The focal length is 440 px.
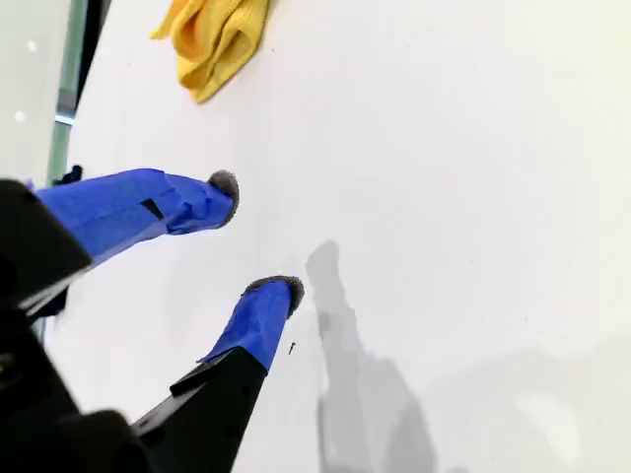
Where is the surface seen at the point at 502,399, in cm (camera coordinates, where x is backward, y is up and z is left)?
(-11.0, -4.0, -4.5)

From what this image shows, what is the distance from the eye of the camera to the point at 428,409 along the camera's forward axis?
12.6 centimetres

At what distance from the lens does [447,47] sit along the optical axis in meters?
0.14

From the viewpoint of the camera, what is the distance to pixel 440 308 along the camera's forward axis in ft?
0.42

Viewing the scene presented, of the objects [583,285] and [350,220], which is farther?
[350,220]

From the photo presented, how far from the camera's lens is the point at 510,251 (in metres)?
0.11

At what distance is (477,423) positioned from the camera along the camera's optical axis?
0.375 ft

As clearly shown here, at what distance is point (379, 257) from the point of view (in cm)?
14.7

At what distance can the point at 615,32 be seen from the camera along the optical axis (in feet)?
0.33

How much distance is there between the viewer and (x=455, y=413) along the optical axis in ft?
0.39

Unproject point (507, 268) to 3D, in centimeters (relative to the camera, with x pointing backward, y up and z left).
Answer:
(-11.4, -0.8, -4.8)

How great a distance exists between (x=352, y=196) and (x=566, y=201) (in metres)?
0.07

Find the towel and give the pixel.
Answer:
(212, 35)

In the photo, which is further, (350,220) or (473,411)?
(350,220)

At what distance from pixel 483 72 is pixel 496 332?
7.2 centimetres

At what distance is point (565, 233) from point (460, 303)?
32 millimetres

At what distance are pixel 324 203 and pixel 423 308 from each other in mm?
61
